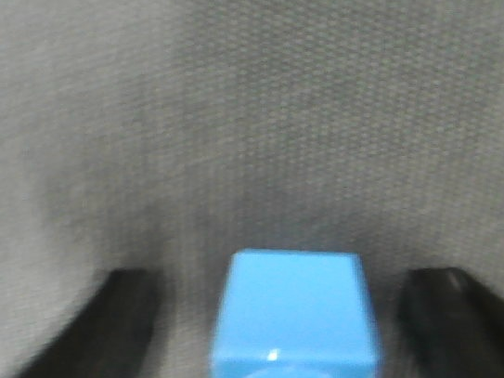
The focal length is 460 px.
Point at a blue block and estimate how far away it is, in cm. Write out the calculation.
Pixel: (297, 346)
Edge pixels: (215, 332), (375, 332)
Apparent size = 375 - 215 = 160 px
Actual size ≈ 3.0 cm
Depth = focal length × actual size / apparent size = 460 × 3.0 / 160 = 8.6 cm
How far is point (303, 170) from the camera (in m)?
0.107
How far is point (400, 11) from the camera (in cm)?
9.5
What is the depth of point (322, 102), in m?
0.102
